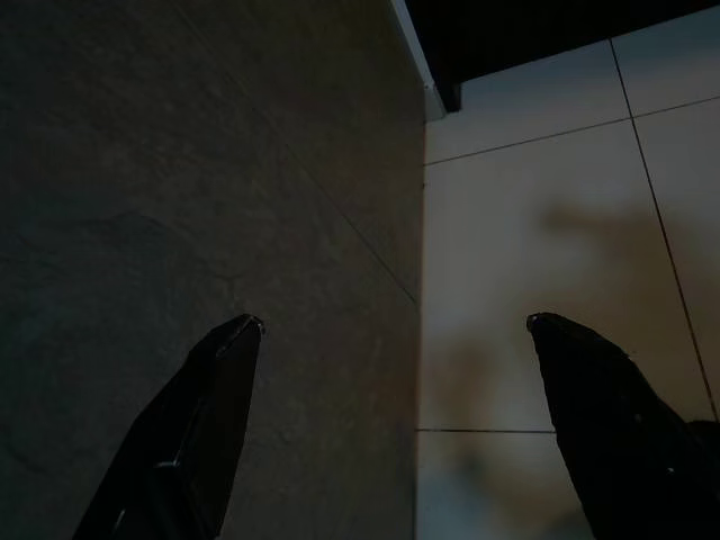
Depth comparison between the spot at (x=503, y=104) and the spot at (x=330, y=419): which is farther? the spot at (x=503, y=104)
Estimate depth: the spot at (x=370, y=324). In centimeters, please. 56.7 centimetres
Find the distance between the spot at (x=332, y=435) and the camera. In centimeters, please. 45.0 centimetres
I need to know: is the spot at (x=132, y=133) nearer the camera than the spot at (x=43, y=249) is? no
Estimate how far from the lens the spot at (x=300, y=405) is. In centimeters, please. 40.0 centimetres
